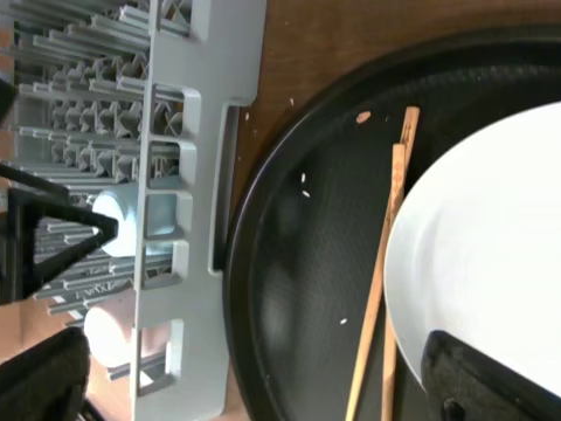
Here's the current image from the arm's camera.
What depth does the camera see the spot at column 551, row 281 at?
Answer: 20.4 centimetres
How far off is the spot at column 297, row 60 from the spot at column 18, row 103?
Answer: 52.2 centimetres
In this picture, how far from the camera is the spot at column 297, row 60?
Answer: 30.3 centimetres
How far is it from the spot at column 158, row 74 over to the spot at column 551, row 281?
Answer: 26.8 centimetres
